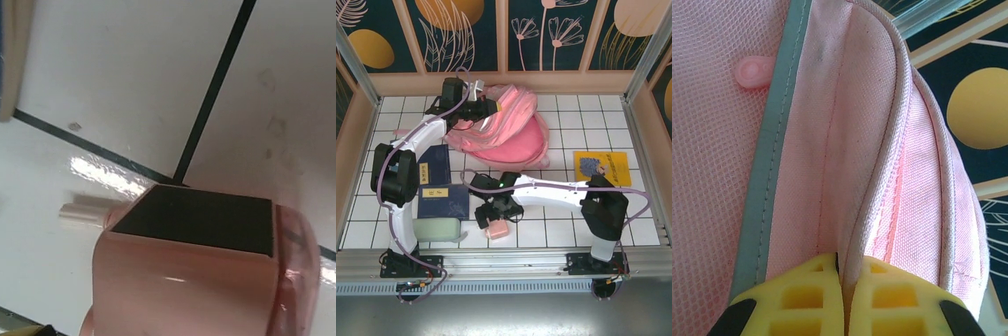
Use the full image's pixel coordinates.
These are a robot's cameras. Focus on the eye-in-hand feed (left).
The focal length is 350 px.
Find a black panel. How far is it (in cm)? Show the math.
Location: (196, 218)
Edge pixels: (134, 206), (272, 229)
Apparent span = √((272 - 134)² + (229 - 206)²) = 140 px
Actual span ≈ 4.5 cm
Depth = focal length · actual span / apparent span = 350 · 4.5 / 140 = 11.2 cm
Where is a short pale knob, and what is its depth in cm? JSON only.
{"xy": [81, 214], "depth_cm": 14.6}
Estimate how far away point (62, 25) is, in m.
0.123
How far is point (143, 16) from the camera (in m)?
0.119
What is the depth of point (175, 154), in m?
0.136
